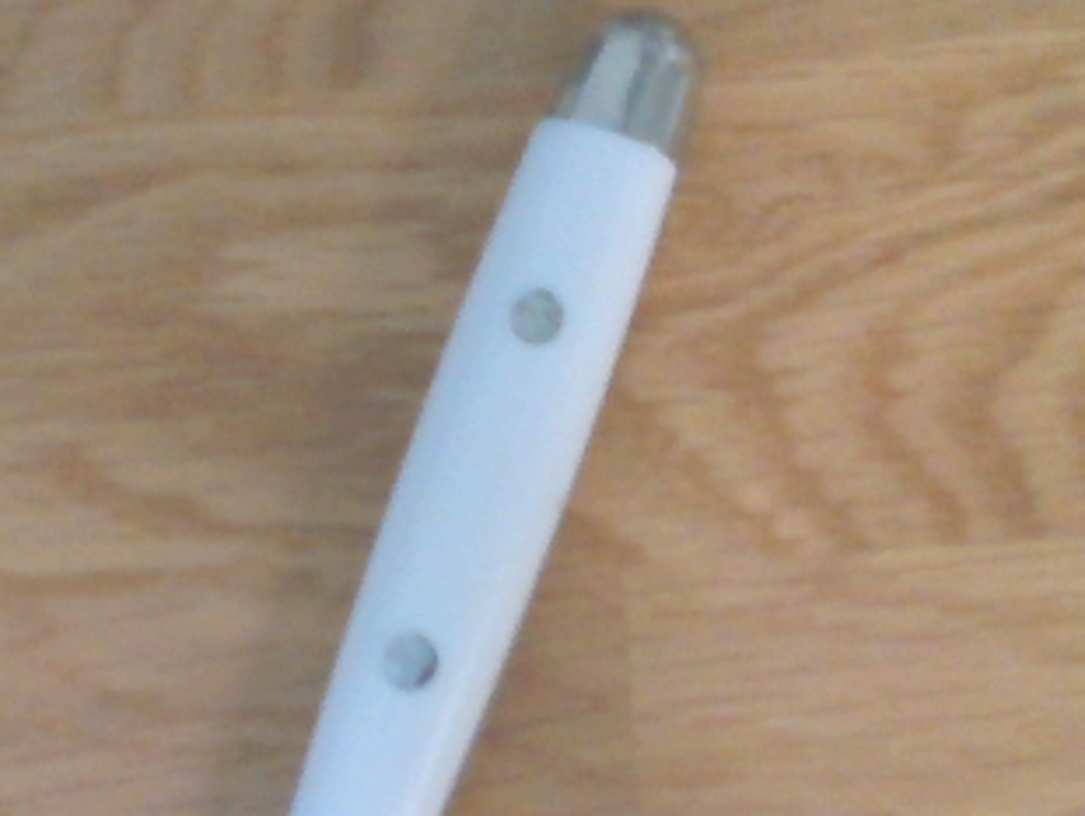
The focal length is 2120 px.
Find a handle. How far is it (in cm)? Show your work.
Position in the image: (519, 386)
Edge pixels: (412, 448), (563, 502)
Apparent size = sqrt((563 - 412)^2 + (502 - 448)^2) = 160 px
Real size: about 1.6 cm
Depth = focal length * real size / apparent size = 2120 * 1.6 / 160 = 21.2 cm
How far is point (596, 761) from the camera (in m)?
0.214
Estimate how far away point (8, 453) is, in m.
0.227
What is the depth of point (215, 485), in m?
0.224
